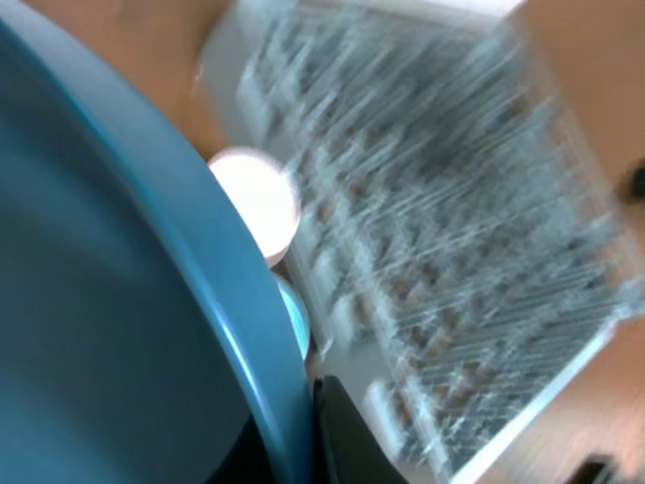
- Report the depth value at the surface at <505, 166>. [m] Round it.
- 0.65 metres
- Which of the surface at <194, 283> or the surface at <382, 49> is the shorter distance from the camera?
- the surface at <194, 283>
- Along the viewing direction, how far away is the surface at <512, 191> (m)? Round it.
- 0.64 metres
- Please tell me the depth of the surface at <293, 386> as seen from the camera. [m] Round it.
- 0.07 metres
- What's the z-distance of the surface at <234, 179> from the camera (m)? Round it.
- 0.31 metres
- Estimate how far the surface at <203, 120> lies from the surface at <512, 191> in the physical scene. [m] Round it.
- 0.45 metres
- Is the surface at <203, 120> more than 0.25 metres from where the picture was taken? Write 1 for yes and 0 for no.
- 1
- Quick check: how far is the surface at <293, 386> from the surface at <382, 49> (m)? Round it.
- 0.57 metres
